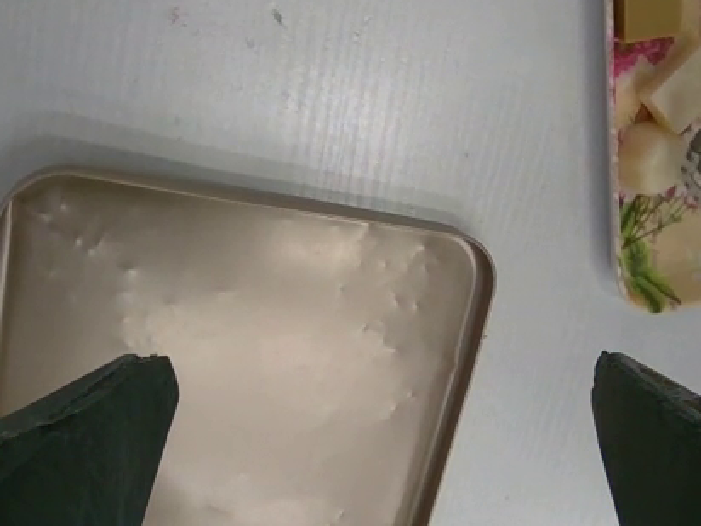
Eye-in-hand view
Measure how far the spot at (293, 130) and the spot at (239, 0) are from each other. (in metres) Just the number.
0.048
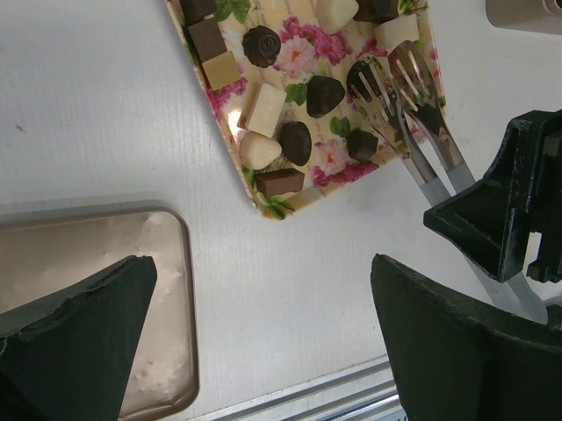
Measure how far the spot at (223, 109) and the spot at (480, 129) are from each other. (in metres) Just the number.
0.289
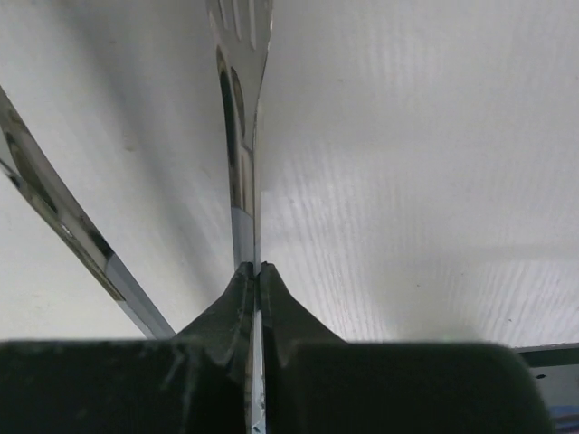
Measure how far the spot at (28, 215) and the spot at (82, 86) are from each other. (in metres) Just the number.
0.073
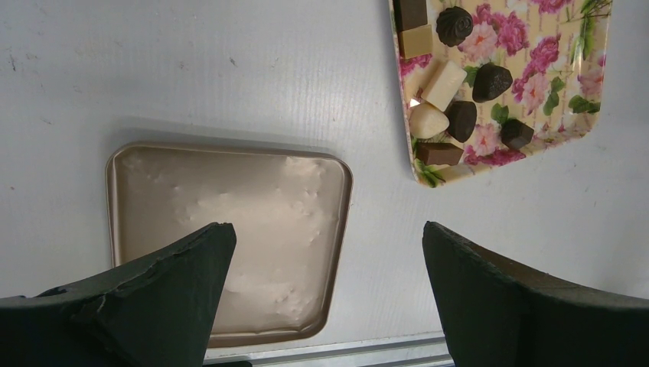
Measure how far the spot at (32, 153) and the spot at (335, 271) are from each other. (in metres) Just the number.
0.252
